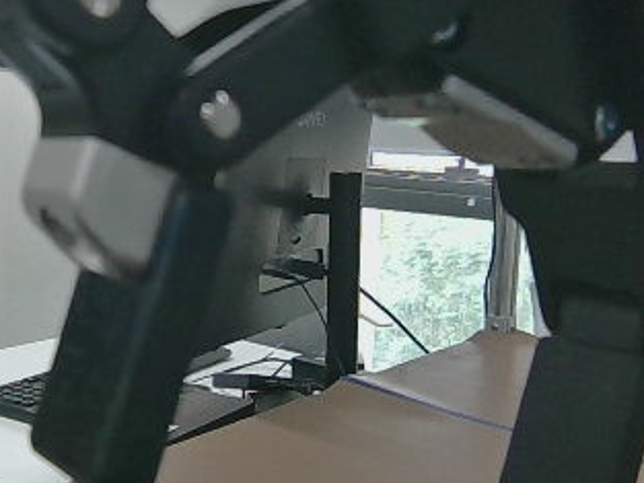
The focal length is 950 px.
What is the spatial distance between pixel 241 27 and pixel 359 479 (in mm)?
721

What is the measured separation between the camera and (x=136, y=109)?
110 millimetres

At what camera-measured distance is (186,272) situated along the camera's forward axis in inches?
4.82

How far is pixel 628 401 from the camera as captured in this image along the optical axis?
16.6 centimetres

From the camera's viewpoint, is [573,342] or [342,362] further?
[342,362]

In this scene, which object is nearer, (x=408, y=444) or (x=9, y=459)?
(x=408, y=444)

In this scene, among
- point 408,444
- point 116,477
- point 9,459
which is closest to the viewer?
point 116,477

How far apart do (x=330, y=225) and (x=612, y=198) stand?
1056mm

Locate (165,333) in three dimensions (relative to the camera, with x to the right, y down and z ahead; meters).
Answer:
(-0.020, 0.012, 0.124)

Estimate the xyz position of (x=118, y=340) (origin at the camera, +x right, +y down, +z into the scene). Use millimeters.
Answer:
(-27, 13, 124)

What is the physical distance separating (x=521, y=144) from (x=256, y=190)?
99.6cm

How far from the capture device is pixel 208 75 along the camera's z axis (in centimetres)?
11.2

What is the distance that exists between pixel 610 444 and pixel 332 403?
2.807 feet

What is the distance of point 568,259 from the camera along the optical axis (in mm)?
170

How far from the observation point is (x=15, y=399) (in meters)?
1.206

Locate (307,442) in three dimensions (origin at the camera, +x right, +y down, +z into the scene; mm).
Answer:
(-14, 187, 887)

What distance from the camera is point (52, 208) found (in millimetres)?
110

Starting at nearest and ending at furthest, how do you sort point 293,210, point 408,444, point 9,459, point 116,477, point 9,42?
point 9,42 < point 116,477 < point 408,444 < point 9,459 < point 293,210

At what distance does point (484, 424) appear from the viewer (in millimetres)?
977

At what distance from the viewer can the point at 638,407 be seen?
166mm

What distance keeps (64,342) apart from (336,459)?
742mm

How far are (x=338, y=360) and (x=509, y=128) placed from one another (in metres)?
1.085

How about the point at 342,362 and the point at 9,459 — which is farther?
the point at 342,362
